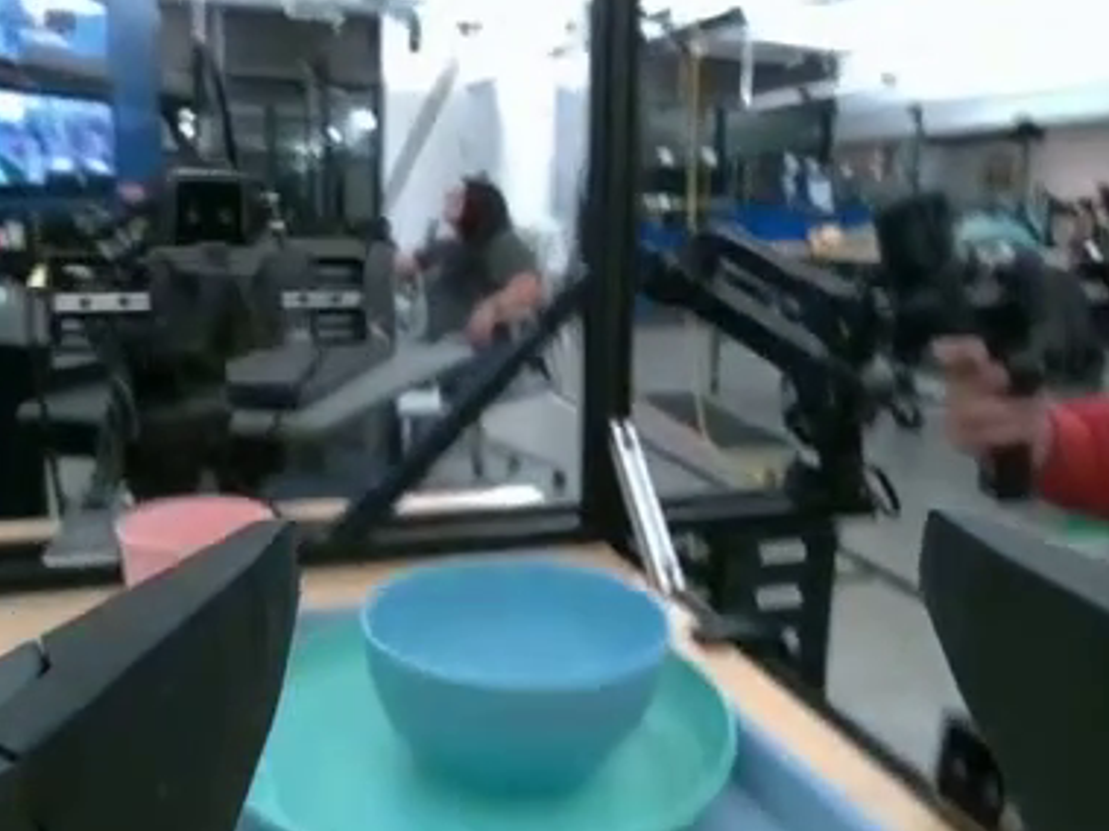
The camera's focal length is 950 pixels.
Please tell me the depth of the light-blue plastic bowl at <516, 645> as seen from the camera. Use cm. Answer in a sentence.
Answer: From where the picture was taken, the light-blue plastic bowl at <516, 645> is about 50.0 centimeters away.
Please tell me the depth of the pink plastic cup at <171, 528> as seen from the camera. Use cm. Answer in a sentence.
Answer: From where the picture was taken, the pink plastic cup at <171, 528> is about 52.7 centimeters away.
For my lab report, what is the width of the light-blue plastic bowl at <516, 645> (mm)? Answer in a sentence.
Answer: To grasp the light-blue plastic bowl at <516, 645>, the gripper must open about 120 millimeters.
